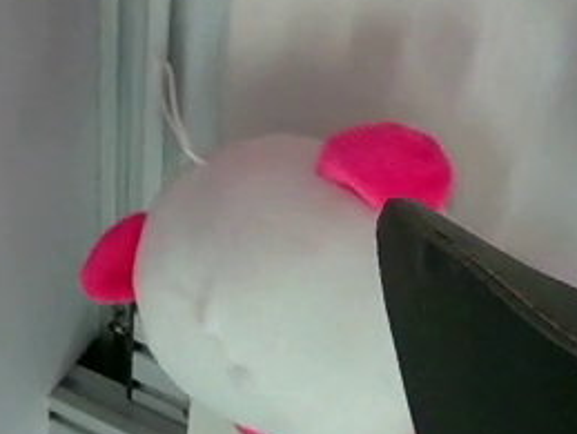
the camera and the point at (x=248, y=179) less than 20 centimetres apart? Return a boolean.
false

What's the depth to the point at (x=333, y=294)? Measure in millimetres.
261 millimetres

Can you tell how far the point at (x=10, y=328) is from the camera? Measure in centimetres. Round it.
41 centimetres

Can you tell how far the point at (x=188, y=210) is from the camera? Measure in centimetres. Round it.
28 centimetres

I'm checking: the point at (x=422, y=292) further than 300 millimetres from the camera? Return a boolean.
false

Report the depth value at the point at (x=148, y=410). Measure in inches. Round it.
19 inches

